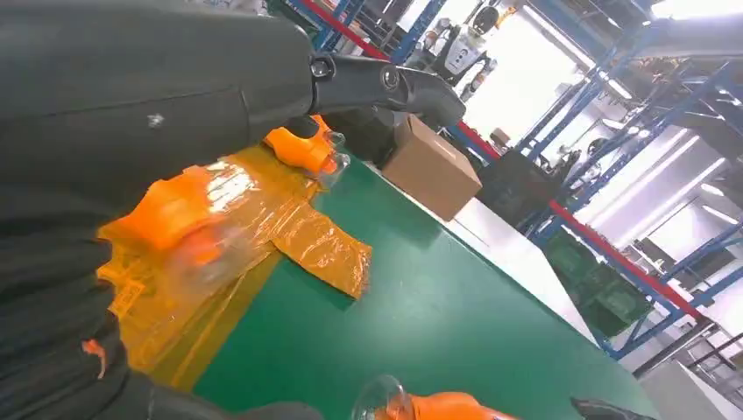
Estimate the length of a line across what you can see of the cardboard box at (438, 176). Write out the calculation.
True size ≈ 20.4 cm
Edge pixels: (399, 145), (468, 200)
Size in pixels = √((468 - 399)² + (200 - 145)²) = 88 px
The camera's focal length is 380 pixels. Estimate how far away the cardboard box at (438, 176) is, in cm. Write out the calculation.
Distance = focal length · true size / size in pixels = 380 · 20.4 / 88 = 88.1 cm
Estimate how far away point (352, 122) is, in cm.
81.7
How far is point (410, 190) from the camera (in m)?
0.853
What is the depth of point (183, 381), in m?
0.241
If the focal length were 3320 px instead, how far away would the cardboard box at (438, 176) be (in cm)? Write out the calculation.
Distance = focal length · true size / size in pixels = 3320 · 20.4 / 88 = 769.6 cm
